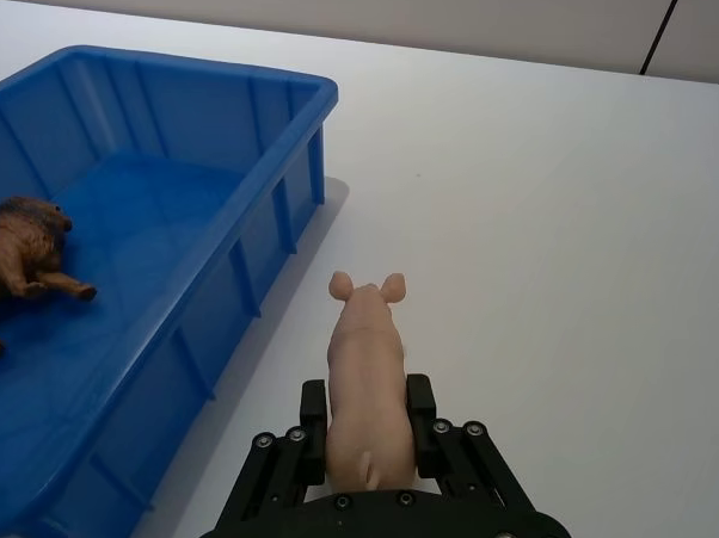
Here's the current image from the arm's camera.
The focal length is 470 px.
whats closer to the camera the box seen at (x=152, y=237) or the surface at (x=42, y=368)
The surface at (x=42, y=368), I think.
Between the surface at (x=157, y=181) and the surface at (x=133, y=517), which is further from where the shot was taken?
The surface at (x=157, y=181), it's more distant.
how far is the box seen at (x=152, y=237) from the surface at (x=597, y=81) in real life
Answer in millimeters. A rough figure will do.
Roughly 396 mm in a straight line.
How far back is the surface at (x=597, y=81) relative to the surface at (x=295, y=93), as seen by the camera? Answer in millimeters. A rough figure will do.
That's about 159 mm.
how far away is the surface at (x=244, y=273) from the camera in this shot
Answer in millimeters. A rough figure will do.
Maybe 206 mm.
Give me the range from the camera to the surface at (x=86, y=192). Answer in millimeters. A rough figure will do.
Maybe 297 mm.
